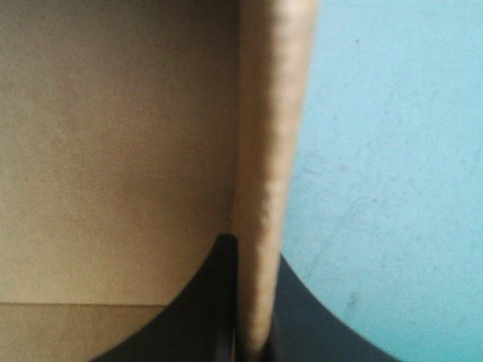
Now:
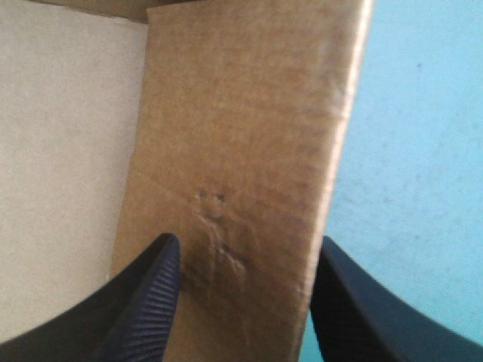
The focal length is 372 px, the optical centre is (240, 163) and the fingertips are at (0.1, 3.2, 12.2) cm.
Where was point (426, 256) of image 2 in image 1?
[385, 217]
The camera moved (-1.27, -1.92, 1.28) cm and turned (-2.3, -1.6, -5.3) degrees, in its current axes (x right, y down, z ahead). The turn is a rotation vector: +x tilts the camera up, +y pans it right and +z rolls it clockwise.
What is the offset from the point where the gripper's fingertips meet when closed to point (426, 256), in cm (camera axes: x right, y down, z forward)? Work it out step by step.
Same point in image 1: (385, 217)
Lens distortion: small
Corrected for the turn = (385, 217) rotated by (2.3, 1.6, 5.3) degrees = (391, 216)
Parallax in y = 216 - 256 = -40 px
Pixels from centre = 216 - 163 = 53 px
Depth = (focal length * move down - pixels from centre * move ahead) / parallax = (372 * (-1.92) - 53 * 1.28) / (-40) = (-714.24 - 67.84) / (-40) = -782.08 / (-40) = 19.6 cm
Right of the camera = (x - centre x) * depth / focal length = (426 - 240) * 19.6 / 372 = 9.8 cm
Down from the camera = (y - centre y) * depth / focal length = (256 - 163) * 19.6 / 372 = 4.9 cm
Offset = (right, down, depth) - fingertips = (9.8, 4.9, 19.6) - (0.1, 3.2, 12.2) = (9.7, 1.7, 7.4) cm
Between the fingers? no
